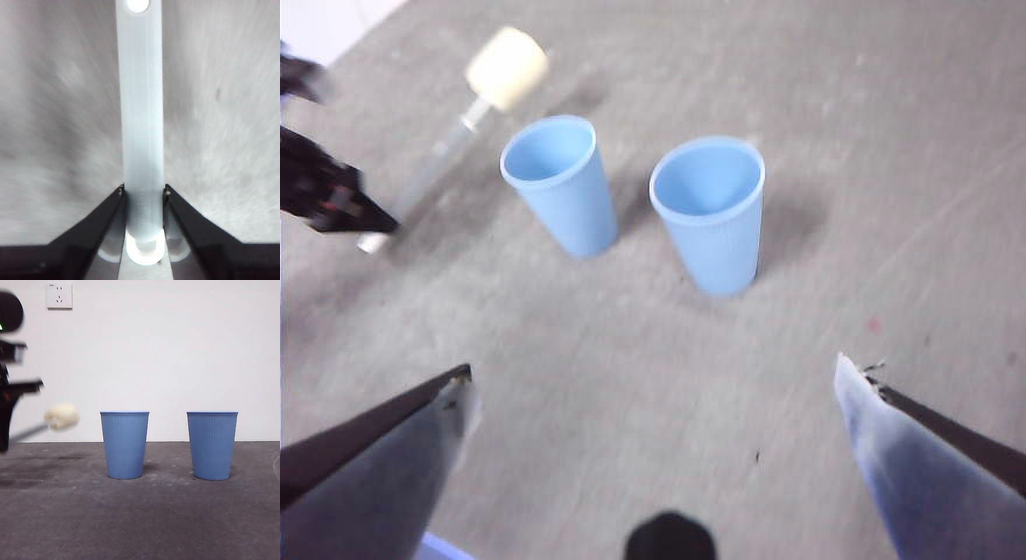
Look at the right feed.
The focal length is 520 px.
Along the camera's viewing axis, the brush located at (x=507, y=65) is 20.8 inches out.
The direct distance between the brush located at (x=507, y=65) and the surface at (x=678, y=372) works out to 13.9 inches.
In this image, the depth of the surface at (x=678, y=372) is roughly 15.9 inches.
